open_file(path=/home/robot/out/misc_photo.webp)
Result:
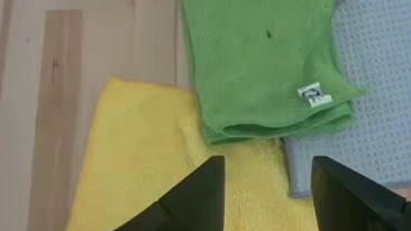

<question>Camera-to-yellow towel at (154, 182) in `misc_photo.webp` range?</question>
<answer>About 13.5 inches.</answer>
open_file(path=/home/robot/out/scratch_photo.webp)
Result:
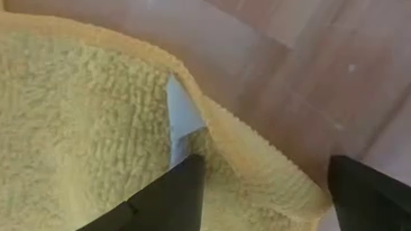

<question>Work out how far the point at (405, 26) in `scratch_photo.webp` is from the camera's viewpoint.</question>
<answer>About 3.3 inches.</answer>
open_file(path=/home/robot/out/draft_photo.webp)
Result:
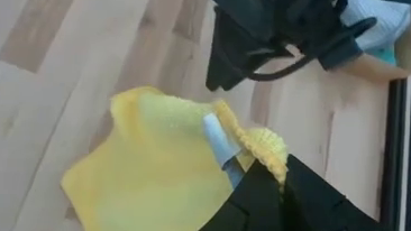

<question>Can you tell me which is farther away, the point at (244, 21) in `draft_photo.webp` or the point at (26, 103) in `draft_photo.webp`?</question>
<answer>The point at (26, 103) in `draft_photo.webp`.</answer>
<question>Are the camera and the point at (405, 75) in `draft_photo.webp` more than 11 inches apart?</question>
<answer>Yes.</answer>
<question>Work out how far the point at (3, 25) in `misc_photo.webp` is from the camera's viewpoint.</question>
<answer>About 14.8 inches.</answer>
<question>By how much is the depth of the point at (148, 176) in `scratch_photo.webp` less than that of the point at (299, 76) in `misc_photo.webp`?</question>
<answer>8.5 inches.</answer>
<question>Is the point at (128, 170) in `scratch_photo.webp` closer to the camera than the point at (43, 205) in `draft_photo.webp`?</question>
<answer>Yes.</answer>
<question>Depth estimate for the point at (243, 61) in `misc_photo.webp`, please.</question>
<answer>About 13.1 inches.</answer>
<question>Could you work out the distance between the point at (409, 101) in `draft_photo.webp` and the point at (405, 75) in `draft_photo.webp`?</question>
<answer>About 2.6 inches.</answer>
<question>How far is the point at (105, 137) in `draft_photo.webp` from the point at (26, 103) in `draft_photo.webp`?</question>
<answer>About 3.8 inches.</answer>
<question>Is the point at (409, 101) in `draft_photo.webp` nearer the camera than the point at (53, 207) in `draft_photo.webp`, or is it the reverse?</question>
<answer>The point at (53, 207) in `draft_photo.webp`.</answer>
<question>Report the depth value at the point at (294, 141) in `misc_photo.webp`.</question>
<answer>About 13.0 inches.</answer>
